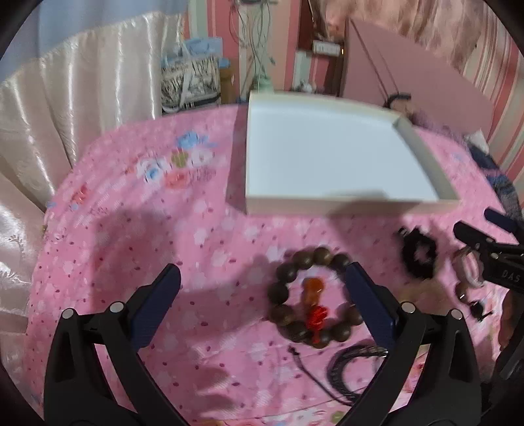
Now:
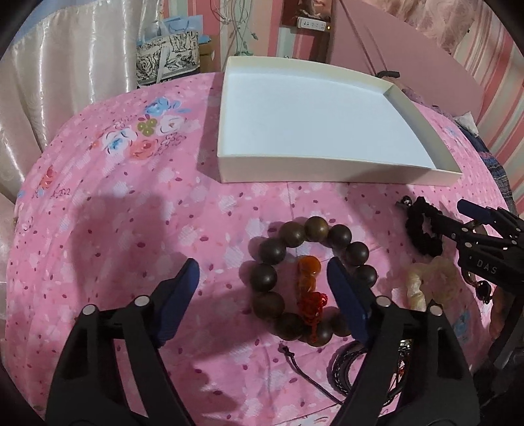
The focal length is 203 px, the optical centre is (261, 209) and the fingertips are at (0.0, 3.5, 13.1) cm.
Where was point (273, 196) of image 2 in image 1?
[289, 227]
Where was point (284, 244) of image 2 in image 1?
[297, 267]
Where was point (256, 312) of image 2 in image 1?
[272, 320]
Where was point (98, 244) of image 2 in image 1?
[137, 260]
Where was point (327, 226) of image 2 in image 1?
[331, 255]
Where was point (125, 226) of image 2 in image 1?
[165, 248]
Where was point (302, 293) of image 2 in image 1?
[308, 306]
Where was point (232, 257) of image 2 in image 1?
[255, 276]
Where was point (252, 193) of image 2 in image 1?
[272, 225]
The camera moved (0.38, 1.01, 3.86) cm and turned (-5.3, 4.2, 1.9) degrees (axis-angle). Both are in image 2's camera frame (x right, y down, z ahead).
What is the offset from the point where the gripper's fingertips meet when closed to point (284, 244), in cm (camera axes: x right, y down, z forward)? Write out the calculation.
Same point in image 1: (297, 267)
Lens distortion: small
With the camera's turn undone = (297, 267) rotated by (5.3, -4.2, -1.9) degrees = (283, 246)
Shift in y = 246 - 244 = 2 px, too small to triangulate
Depth ≈ 14.0 cm
Right of the camera = (x - centre x) * depth / focal length = (284 - 261) * 14.0 / 203 = 1.6 cm
Down from the camera = (y - centre y) * depth / focal length = (244 - 209) * 14.0 / 203 = 2.4 cm
From the fingertips = (right, down, depth) - fingertips = (1.6, 2.4, 14.0) - (0.0, 3.5, 13.1) = (1.6, -1.1, 0.9) cm
Between the fingers? maybe
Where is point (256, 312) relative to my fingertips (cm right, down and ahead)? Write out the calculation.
Same point in image 1: (272, 320)
Lens distortion: too large to triangulate
Depth ≈ 11.6 cm
Right of the camera ≈ -0.3 cm
Down from the camera ≈ 6.5 cm
From the fingertips = (right, down, depth) - fingertips = (-0.3, 6.5, 11.6) - (0.0, 3.5, 13.1) = (-0.3, 3.0, -1.5) cm
Between the fingers? no
